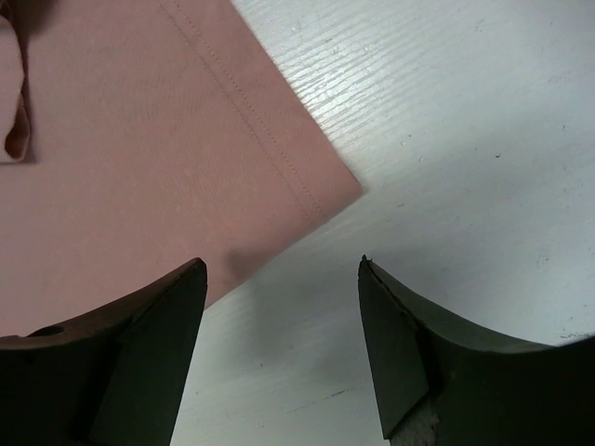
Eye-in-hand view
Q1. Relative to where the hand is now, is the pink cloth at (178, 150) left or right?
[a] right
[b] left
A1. [b] left

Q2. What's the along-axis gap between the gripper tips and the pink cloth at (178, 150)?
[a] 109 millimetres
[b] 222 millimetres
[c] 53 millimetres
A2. [c] 53 millimetres

